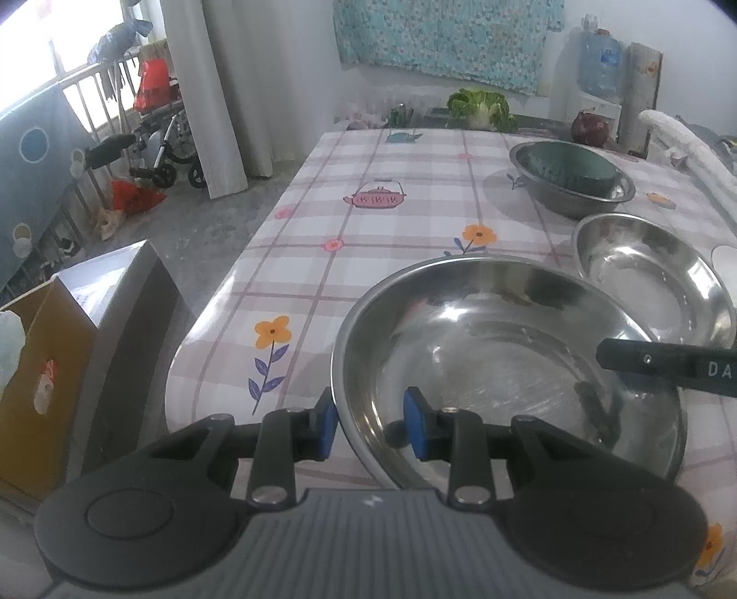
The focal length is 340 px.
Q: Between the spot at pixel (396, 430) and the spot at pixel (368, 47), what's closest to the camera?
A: the spot at pixel (396, 430)
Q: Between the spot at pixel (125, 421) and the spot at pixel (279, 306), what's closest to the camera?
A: the spot at pixel (279, 306)
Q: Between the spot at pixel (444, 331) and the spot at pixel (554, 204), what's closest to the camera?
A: the spot at pixel (444, 331)
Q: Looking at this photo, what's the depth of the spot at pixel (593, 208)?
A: 30.8cm
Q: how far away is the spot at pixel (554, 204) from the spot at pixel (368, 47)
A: 202.4cm
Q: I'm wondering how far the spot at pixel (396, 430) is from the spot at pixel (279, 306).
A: 18.2cm
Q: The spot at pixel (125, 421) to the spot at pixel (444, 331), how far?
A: 55.7cm
